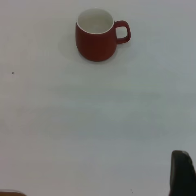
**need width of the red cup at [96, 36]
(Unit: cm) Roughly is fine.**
10 cm

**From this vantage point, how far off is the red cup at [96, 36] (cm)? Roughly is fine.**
52 cm

